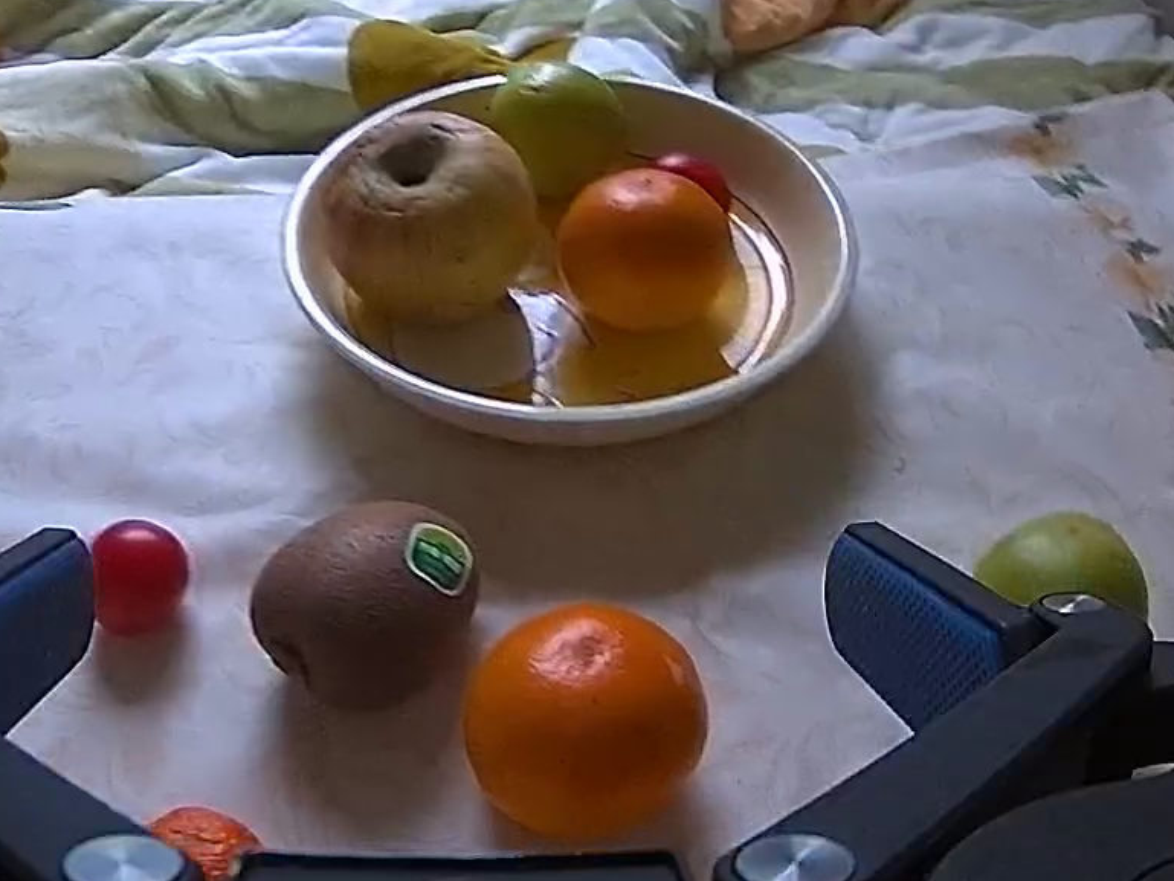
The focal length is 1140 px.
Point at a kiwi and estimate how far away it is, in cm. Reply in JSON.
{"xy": [365, 602], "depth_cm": 26.5}
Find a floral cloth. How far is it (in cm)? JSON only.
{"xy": [996, 312], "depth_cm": 38.7}
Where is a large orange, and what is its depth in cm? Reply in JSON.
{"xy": [583, 716], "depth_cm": 23.5}
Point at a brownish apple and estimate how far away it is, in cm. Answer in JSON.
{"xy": [431, 212], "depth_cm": 34.9}
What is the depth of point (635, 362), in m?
0.368
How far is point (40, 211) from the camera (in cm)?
46.4
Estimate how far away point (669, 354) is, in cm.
37.0
